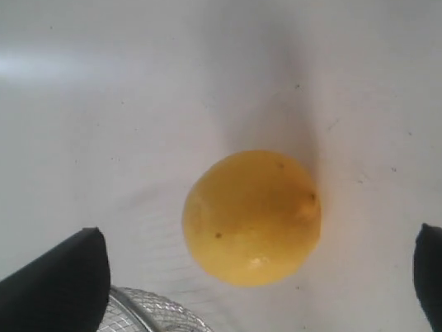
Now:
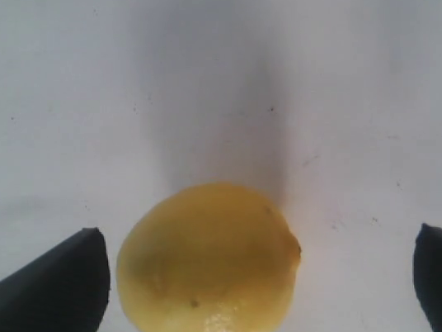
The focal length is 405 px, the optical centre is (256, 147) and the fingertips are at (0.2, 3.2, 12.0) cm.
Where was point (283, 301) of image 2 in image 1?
[293, 236]
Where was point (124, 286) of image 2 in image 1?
[185, 229]
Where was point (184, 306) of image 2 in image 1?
[212, 238]
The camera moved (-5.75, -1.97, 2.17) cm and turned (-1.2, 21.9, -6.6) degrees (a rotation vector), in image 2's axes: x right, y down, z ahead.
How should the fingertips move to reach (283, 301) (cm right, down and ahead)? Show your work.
In image 1: (293, 236)
Lens distortion: small
With the camera's turn undone = (293, 236) rotated by (1.2, -21.9, 6.6) degrees = (124, 225)
Shift in x = 124 − 283 = -159 px
Pixels from centre = 124 − 256 = -132 px
Depth = (focal length × move right − pixels from centre × move ahead) ÷ shift = (405 × (-5.75) − (-132) × 2.17) ÷ (-159) = (-2328.75 − (-286.44)) ÷ (-159) = -2042.31 ÷ (-159) = 12.8 cm
Right of the camera = (x − centre x) × depth ÷ focal length = (283 − 256) × 12.8 ÷ 405 = 0.9 cm
Down from the camera = (y − centre y) × depth ÷ focal length = (301 − 147) × 12.8 ÷ 405 = 4.9 cm
Offset = (right, down, depth) − fingertips = (0.9, 4.9, 12.8) − (0.2, 3.2, 12.0) = (0.7, 1.7, 0.8) cm
Between the fingers? no
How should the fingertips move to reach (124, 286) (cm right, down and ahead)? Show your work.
In image 1: (185, 229)
Lens distortion: small
With the camera's turn undone = (185, 229) rotated by (1.2, -21.9, 6.6) degrees = (-5, 213)
Shift in x = -5 − 124 = -129 px
Pixels from centre = -5 − 256 = -261 px
Depth = (focal length × move right − pixels from centre × move ahead) ÷ shift = (405 × (-5.75) − (-261) × 2.17) ÷ (-129) = (-2328.75 − (-566.37)) ÷ (-129) = -1762.38 ÷ (-129) = 13.7 cm
Right of the camera = (x − centre x) × depth ÷ focal length = (124 − 256) × 13.7 ÷ 405 = -4.5 cm
Down from the camera = (y − centre y) × depth ÷ focal length = (286 − 147) × 13.7 ÷ 405 = 4.7 cm
Offset = (right, down, depth) − fingertips = (-4.5, 4.7, 13.7) − (0.2, 3.2, 12.0) = (-4.7, 1.5, 1.7) cm
Between the fingers? no
